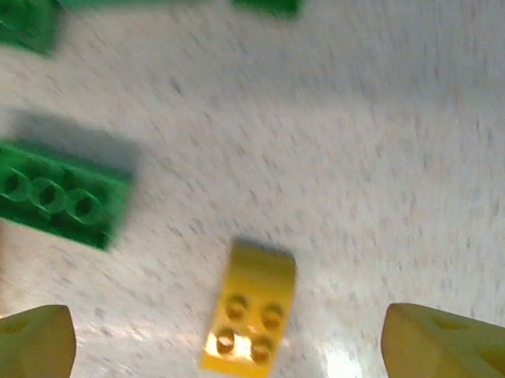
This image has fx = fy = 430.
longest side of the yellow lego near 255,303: 5.8 centimetres
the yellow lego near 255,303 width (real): 3.0 centimetres
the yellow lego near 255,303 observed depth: 18.7 centimetres
